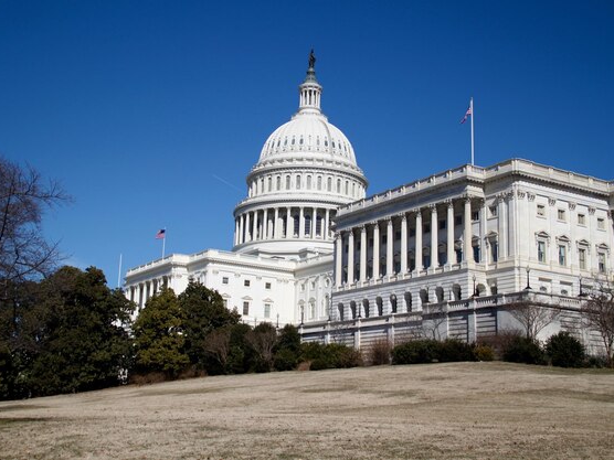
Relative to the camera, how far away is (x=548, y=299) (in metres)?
70.3

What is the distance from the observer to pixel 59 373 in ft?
240

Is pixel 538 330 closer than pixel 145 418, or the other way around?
pixel 145 418

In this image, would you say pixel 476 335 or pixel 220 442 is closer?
pixel 220 442

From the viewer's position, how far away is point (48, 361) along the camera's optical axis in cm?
7334

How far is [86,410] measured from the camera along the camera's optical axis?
1619 inches

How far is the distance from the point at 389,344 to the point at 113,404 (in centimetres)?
3027

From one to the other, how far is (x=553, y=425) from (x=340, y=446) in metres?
8.56

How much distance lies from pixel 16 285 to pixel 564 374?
34224 mm

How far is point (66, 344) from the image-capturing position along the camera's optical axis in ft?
245

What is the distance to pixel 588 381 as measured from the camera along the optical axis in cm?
4741

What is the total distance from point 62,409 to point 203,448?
2206 cm

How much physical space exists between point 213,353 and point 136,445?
2153 inches

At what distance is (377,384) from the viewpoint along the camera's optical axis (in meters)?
50.3

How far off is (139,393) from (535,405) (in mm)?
33347

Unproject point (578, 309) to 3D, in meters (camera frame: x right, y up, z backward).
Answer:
(22.06, -6.47, -71.10)

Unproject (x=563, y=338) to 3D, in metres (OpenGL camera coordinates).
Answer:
(17.97, -7.58, -61.15)

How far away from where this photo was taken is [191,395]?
172ft

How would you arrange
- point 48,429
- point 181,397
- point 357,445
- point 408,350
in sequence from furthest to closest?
point 408,350 > point 181,397 > point 48,429 > point 357,445

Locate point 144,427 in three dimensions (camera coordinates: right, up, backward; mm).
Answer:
(-5558, -6746, -29664)

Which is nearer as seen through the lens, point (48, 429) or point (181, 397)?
point (48, 429)

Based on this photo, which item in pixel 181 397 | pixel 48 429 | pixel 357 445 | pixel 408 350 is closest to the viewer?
pixel 357 445

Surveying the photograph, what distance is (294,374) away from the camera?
65.2m
